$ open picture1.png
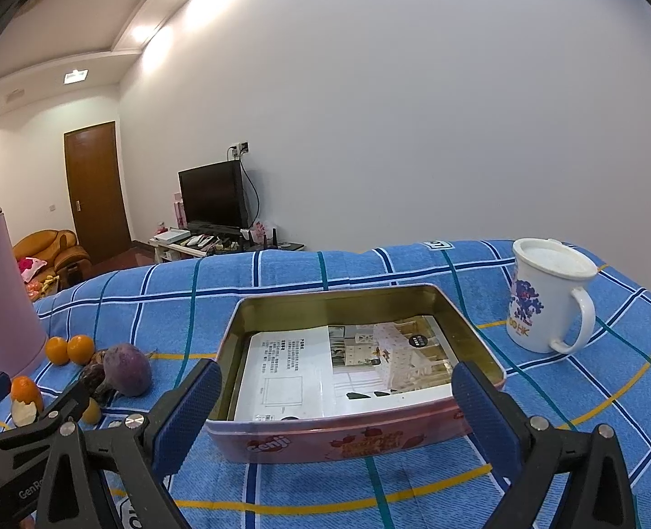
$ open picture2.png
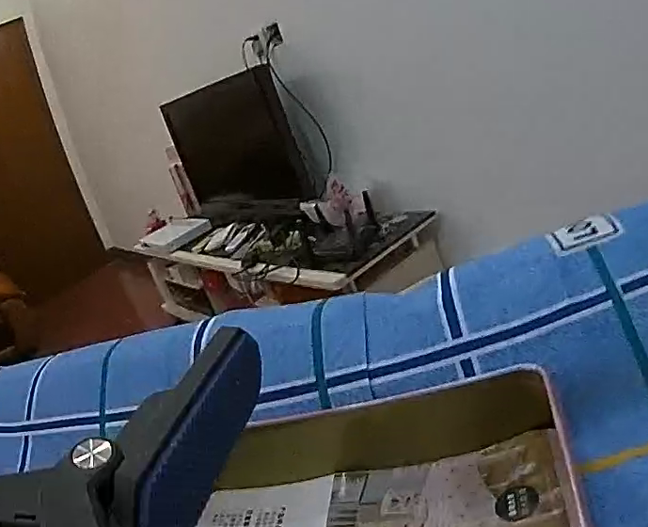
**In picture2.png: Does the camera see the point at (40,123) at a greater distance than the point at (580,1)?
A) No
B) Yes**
B

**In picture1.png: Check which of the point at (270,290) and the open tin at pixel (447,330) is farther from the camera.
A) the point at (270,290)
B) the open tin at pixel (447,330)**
A

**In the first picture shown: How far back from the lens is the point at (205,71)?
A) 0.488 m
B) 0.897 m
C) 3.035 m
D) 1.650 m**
D

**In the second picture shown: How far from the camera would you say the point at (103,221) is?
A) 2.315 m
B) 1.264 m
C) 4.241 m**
C

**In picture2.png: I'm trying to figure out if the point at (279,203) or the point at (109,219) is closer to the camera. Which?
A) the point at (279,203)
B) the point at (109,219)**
A

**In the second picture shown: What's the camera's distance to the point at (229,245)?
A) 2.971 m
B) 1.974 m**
B

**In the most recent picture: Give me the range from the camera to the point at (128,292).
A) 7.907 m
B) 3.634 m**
B

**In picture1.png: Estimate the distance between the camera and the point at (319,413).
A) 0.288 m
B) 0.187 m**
B

